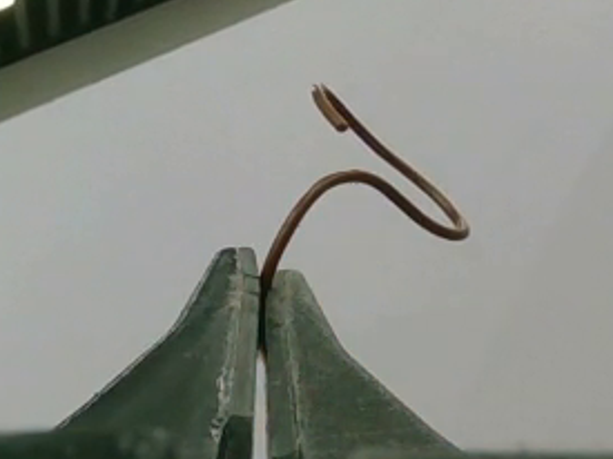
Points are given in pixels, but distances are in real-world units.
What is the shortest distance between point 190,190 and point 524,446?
0.340 m

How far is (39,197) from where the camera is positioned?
2.399 feet

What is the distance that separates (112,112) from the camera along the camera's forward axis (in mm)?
749

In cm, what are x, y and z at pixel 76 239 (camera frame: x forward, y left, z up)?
(73.3, 17.7, -0.7)

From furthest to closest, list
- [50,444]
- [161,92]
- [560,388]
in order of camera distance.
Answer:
[560,388] > [161,92] > [50,444]

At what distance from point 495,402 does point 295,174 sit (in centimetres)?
24.5

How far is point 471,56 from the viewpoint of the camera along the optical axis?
81.9cm

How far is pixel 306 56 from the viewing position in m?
0.788

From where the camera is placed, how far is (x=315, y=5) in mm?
794

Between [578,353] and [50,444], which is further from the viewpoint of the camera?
[578,353]

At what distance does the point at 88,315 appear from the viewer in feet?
2.389

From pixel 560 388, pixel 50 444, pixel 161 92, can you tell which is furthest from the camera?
pixel 560 388

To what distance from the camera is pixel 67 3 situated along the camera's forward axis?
13.256 feet

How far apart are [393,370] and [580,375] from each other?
161mm

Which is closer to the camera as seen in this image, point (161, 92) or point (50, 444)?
point (50, 444)

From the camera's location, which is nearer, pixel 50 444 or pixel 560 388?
pixel 50 444

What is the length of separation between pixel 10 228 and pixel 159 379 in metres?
0.663

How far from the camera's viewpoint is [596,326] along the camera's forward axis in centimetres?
82.2

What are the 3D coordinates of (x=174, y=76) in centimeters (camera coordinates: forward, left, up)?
(76.3, 10.6, 12.3)

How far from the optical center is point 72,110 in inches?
29.21

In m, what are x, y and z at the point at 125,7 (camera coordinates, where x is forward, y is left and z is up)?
(4.328, 0.832, 1.018)

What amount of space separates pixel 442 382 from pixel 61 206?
33.2 cm

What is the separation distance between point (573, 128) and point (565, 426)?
0.250m
